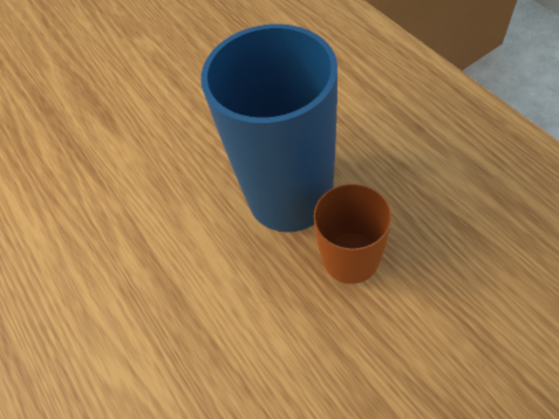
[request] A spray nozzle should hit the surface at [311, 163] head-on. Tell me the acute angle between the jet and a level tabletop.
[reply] ~2 deg
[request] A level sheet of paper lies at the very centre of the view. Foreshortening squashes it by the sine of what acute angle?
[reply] ~57 deg
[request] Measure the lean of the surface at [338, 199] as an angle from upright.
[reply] ~1 deg
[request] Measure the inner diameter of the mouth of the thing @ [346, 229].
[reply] ~6.1 cm
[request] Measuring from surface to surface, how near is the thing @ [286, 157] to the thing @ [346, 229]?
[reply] ~1.6 cm
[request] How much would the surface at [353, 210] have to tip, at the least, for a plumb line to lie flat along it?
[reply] ~3 deg
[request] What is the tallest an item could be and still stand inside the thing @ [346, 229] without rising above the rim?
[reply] ~7.7 cm
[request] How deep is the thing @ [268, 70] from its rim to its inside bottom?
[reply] ~16.6 cm
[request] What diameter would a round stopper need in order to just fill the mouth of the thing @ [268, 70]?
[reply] ~9.3 cm
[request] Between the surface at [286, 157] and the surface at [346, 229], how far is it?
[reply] ~12.7 cm
